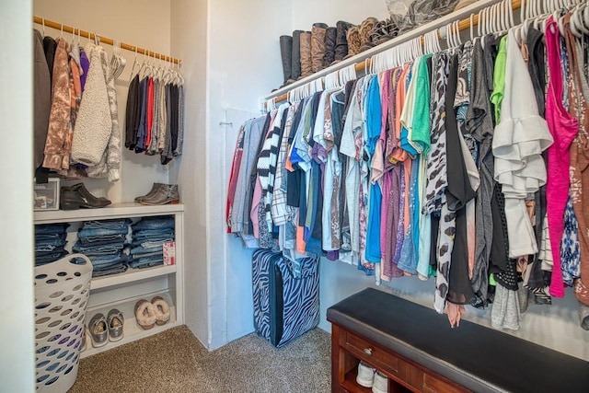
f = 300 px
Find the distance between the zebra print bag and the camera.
The estimated depth of the zebra print bag from the camera is 173cm.
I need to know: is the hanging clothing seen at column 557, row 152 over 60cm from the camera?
yes
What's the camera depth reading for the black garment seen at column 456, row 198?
The black garment seen at column 456, row 198 appears at a camera distance of 86cm.
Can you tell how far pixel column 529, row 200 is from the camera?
The distance between the camera and pixel column 529, row 200 comes out to 84cm.
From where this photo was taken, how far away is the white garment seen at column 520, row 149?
The picture puts the white garment seen at column 520, row 149 at a depth of 79cm.
